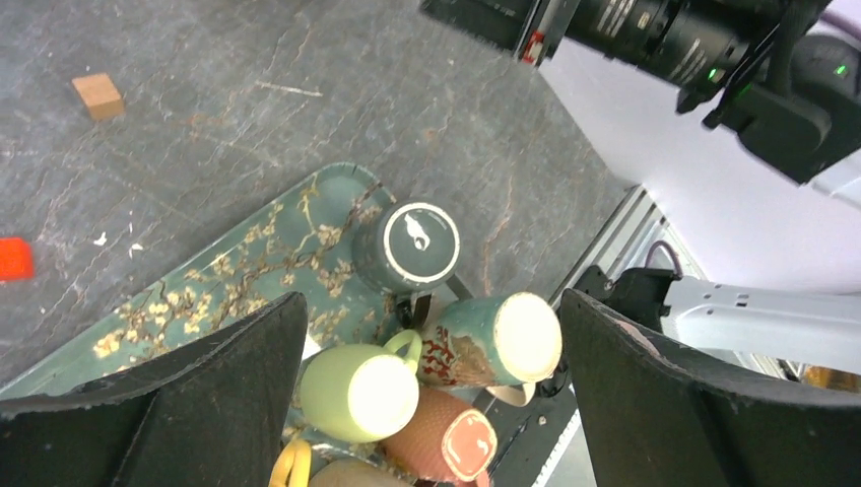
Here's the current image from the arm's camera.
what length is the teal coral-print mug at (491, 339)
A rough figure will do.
131 mm.
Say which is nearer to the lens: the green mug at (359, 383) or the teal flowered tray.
The green mug.
